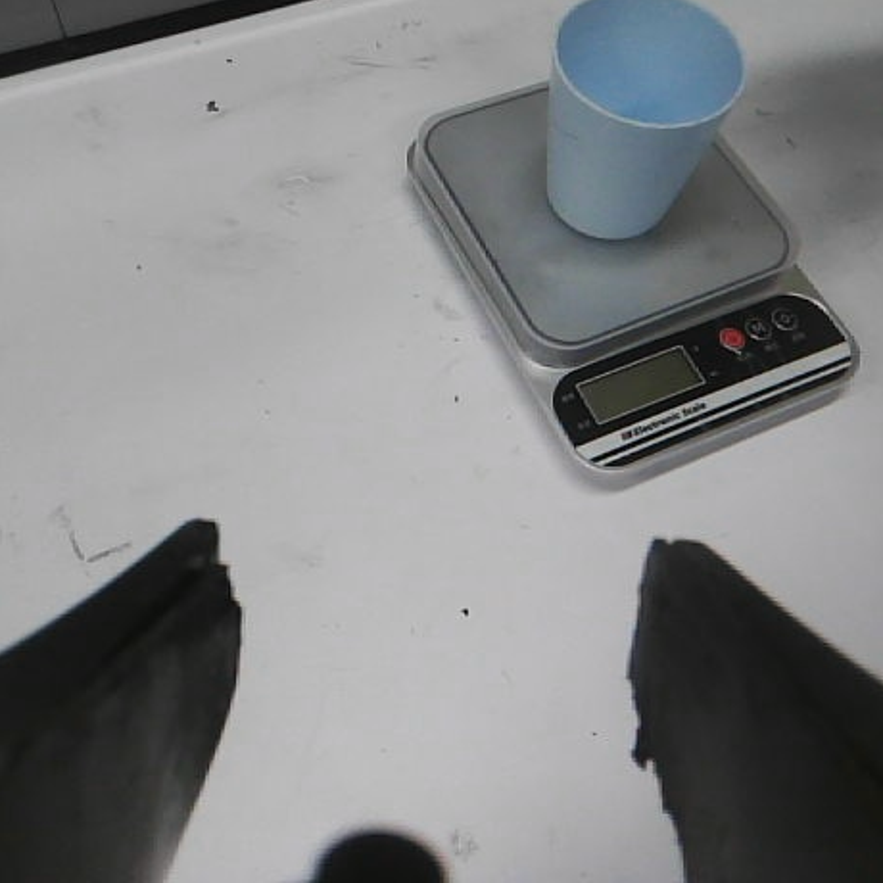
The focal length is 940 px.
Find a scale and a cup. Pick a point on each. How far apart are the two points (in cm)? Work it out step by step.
Scale: pixel (667, 344), depth ≈ 41.6 cm
Cup: pixel (649, 71), depth ≈ 40.0 cm
Difference in the image plane ≈ 11.5 cm
Depth difference = 41.6 − 40.0 = 1.6 cm
Straight-line distance = √(difference in the image plane² + depth difference²) = √(11.5² + 1.6²) = 11.6 cm
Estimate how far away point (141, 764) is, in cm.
9.0
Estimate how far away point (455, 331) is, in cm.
43.9
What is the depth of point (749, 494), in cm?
40.6
